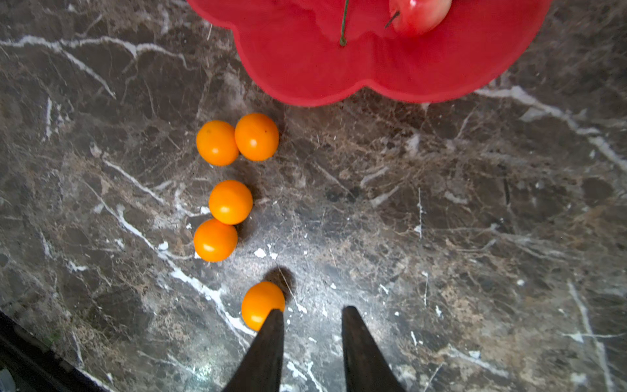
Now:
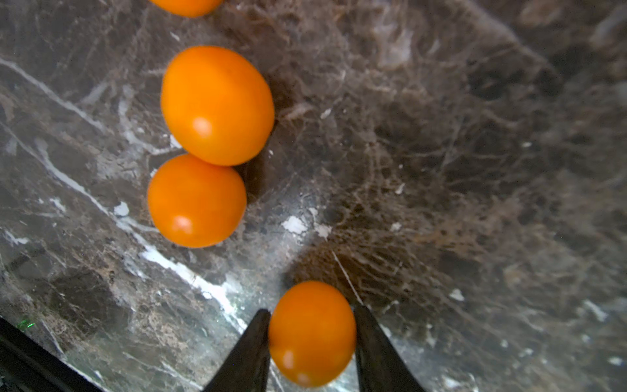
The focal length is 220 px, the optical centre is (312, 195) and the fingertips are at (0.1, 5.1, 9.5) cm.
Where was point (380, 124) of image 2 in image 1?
[296, 208]
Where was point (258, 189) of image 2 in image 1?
[243, 235]
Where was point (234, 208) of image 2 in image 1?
[232, 243]
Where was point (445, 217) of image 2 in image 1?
[324, 248]
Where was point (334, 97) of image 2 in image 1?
[278, 196]
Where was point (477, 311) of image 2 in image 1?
[342, 293]
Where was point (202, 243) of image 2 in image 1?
[216, 259]
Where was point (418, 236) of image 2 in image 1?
[314, 257]
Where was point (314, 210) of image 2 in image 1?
[270, 245]
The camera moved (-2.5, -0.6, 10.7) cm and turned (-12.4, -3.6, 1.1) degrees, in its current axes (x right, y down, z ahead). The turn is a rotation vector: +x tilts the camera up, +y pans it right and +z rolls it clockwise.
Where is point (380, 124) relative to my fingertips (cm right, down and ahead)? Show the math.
Same point in image 1: (296, 208)
Lens distortion: small
With the camera's turn undone = (296, 208) rotated by (12.4, 3.6, -1.1) degrees = (310, 160)
Parallax in x = 310 − 380 = -70 px
Pixels from centre = 310 − 312 = -2 px
Depth = (focal length × move right − pixels from centre × move ahead) / parallax = (220 × (-2.5) − (-2) × 10.7) / (-70) = (-550 − (-21.4)) / (-70) = -528.6 / (-70) = 7.6 cm
Right of the camera = (x − centre x) × depth / focal length = (380 − 312) × 7.6 / 220 = 2.3 cm
Down from the camera = (y − centre y) × depth / focal length = (124 − 195) × 7.6 / 220 = -2.5 cm
From the fingertips = (right, down, depth) − fingertips = (2.3, -2.5, 7.6) − (0.1, 5.1, 9.5) = (2.2, -7.6, -1.9) cm
Between the fingers? no
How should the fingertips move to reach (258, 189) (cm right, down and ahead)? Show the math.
Same point in image 1: (243, 235)
Lens distortion: small
With the camera's turn undone = (243, 235) rotated by (12.4, 3.6, -1.1) degrees = (259, 188)
Parallax in x = 259 − 258 = 1 px, too small to triangulate
Estimated depth ≈ 9.5 cm
Right of the camera = (x − centre x) × depth / focal length = (258 − 312) × 9.5 / 220 = -2.3 cm
Down from the camera = (y − centre y) × depth / focal length = (189 − 195) × 9.5 / 220 = -0.3 cm
From the fingertips = (right, down, depth) − fingertips = (-2.3, -0.3, 9.5) − (0.1, 5.1, 9.5) = (-2.4, -5.4, 0.0) cm
Between the fingers? no
